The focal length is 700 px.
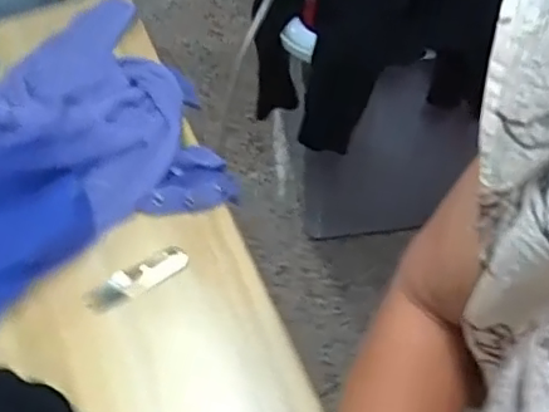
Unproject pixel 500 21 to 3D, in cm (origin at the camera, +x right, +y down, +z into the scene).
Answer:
(8.9, -7.3, 27.5)

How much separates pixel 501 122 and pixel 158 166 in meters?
0.50

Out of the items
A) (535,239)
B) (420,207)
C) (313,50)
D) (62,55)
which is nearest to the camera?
(535,239)

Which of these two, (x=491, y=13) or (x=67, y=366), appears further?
(x=491, y=13)

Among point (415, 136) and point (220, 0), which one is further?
point (220, 0)

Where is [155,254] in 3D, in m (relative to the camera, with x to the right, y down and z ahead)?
(-0.118, 0.048, 0.697)

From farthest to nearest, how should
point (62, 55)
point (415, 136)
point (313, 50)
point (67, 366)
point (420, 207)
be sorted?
point (420, 207) → point (415, 136) → point (313, 50) → point (62, 55) → point (67, 366)

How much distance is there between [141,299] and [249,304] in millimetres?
104

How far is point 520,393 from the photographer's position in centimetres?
27.3

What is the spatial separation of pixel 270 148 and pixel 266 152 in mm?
13

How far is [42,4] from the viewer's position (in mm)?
967

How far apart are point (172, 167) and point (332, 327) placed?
751mm

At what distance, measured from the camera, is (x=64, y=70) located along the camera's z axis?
0.77 m

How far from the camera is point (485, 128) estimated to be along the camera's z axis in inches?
11.23

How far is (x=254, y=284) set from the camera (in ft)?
2.29

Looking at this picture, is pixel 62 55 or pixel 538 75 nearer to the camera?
pixel 538 75

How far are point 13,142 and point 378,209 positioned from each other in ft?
2.86

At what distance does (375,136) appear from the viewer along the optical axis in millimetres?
1183

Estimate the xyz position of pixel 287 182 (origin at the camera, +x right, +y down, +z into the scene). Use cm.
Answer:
(2.9, -5.3, 159.6)

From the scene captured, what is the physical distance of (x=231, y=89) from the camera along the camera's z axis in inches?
70.08

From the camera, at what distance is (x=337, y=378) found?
1340mm

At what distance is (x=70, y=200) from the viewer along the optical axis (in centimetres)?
68.5

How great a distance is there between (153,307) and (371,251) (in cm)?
86.0
